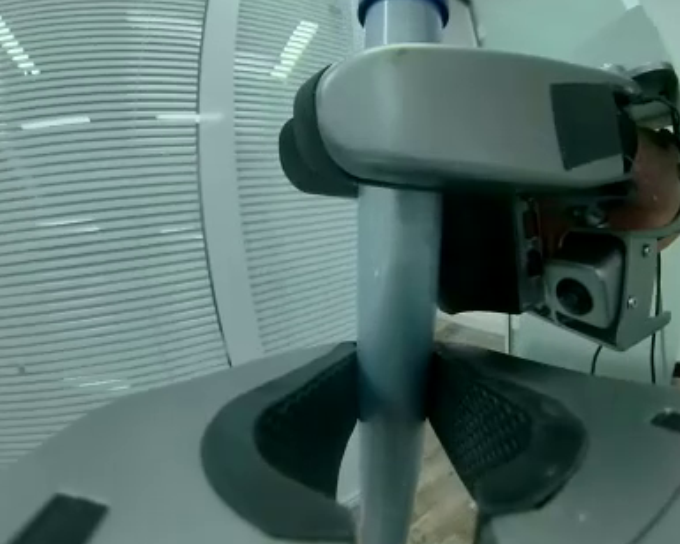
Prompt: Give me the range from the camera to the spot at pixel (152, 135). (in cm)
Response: 55.4 centimeters

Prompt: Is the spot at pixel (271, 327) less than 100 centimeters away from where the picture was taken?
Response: yes

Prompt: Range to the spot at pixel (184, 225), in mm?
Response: 632 millimeters

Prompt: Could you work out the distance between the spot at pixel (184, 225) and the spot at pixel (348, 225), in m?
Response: 0.483 meters

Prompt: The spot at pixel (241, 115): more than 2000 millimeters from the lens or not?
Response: no

